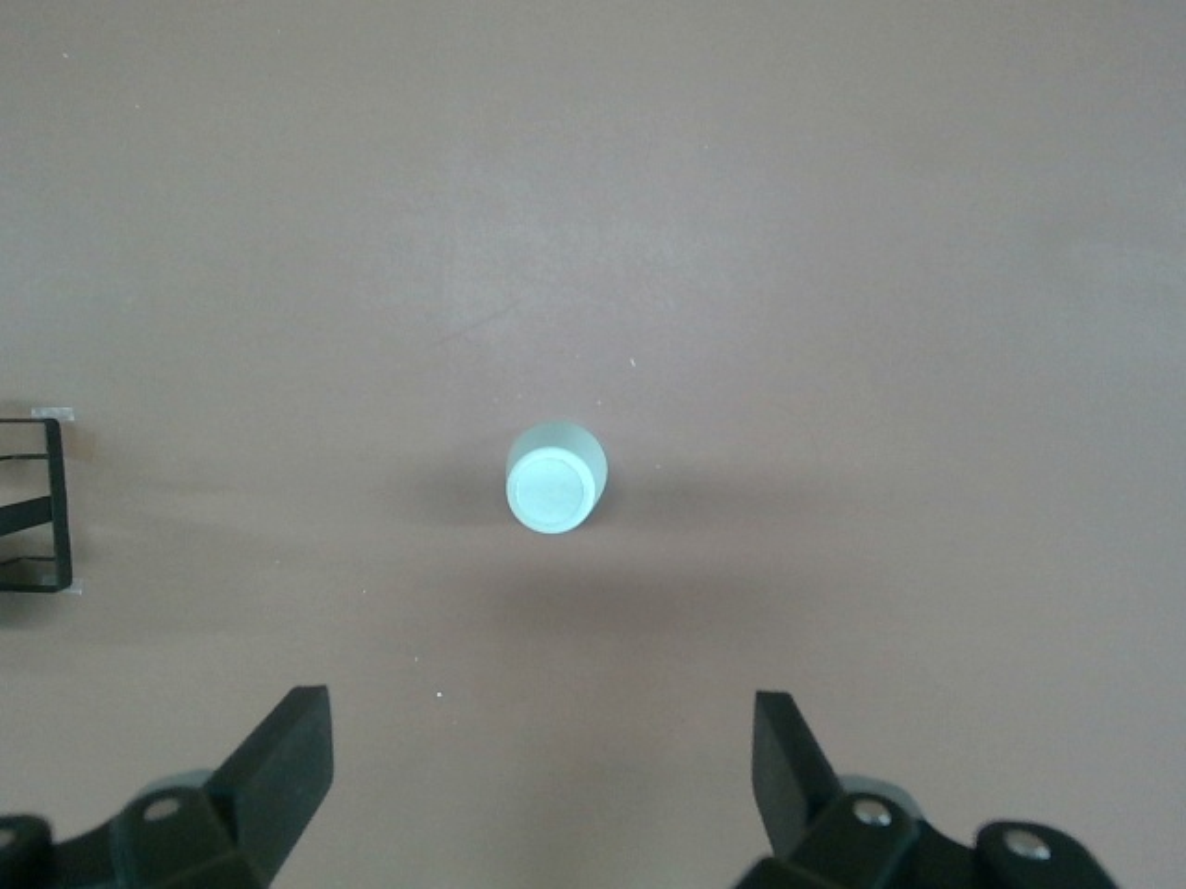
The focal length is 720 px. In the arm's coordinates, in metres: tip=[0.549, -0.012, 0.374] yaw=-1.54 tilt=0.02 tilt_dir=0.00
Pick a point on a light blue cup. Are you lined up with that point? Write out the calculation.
Light blue cup: pixel (558, 467)
Spot straight below the gripper: (576, 496)
Error right in the picture ≈ -0.010 m
Error up in the picture ≈ 0.018 m
Picture right, in the arm's axes = (cos(yaw), sin(yaw)) = (cos(-1.54), sin(-1.54)) = (0.031, -1.000)
Picture up, in the arm's axes = (-sin(yaw), cos(yaw)) = (1.000, 0.031)
Move = error right × picture right + error up × picture up = -0.010 × (0.031, -1.000) + 0.018 × (1.000, 0.031) = (0.018, 0.011) m
Target = tip + move = (0.549, -0.012) + (0.018, 0.011) = (0.567, -0.001) m
Length of the move = √(0.018² + 0.011²) = 0.021 m
Lined up (within 0.02 m)? 0.021 ≥ 0.02, so no
